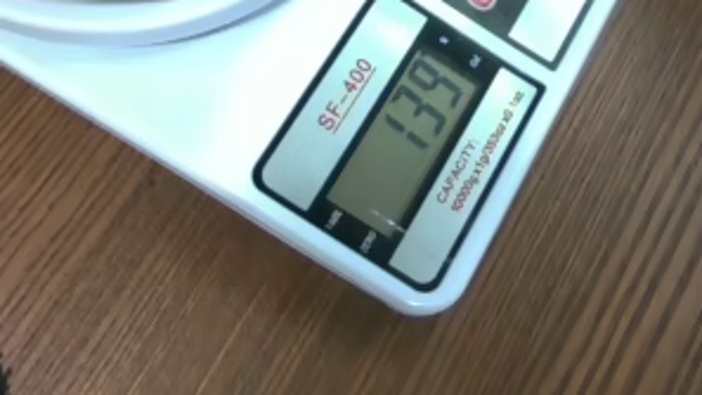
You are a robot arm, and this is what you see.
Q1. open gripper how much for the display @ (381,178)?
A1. ~20 mm

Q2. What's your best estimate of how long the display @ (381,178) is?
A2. ~49 mm

